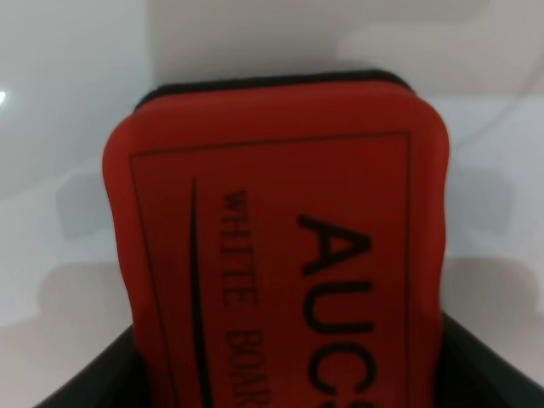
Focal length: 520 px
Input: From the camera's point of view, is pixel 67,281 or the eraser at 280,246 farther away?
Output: Pixel 67,281
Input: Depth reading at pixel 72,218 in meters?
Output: 0.10 m
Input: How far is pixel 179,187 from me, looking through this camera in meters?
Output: 0.08 m
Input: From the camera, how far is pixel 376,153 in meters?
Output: 0.08 m
